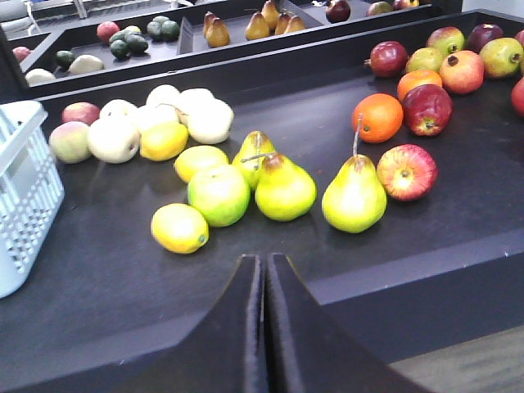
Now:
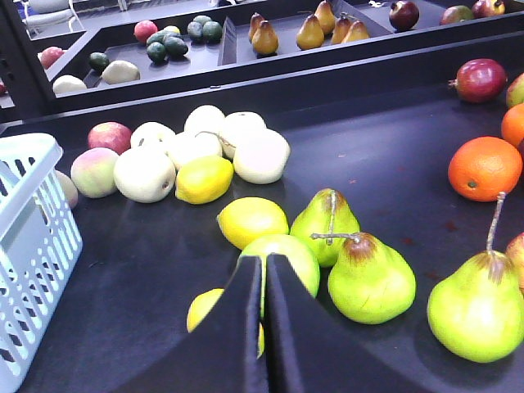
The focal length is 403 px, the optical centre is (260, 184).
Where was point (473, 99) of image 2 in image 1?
[383, 74]
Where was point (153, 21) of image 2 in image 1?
[115, 22]
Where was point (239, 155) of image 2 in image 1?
[192, 121]
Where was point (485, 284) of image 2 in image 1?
[352, 175]
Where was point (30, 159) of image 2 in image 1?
[19, 122]
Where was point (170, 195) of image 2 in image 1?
[136, 156]
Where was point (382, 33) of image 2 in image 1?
[316, 25]
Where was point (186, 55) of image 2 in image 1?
[146, 51]
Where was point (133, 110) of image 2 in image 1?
[101, 92]
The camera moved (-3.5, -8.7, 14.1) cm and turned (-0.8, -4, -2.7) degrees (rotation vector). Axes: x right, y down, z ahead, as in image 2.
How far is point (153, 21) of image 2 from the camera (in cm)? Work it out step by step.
In image 1: (115, 22)
Lens distortion: small
With the camera's turn undone = (115, 22) rotated by (0.8, 4, 2.7) degrees = (153, 13)
Parallax in y = 13 − 21 = -8 px, too small to triangulate
Depth ≈ 148.4 cm
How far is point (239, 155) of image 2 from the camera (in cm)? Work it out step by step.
In image 1: (192, 121)
Lens distortion: small
With the camera's turn undone = (192, 121) rotated by (0.8, 4, 2.7) degrees = (224, 113)
Parallax in y = 113 − 155 = -42 px
Pixels from centre = 113 − 184 = -71 px
Depth = (focal length × move down − pixels from centre × move ahead) / parallax = (403 × (-8.7) − (-71) × 14.1) / (-42) = (-3506.1 − (-1001.1)) / (-42) = -2505 / (-42) = 59.6 cm
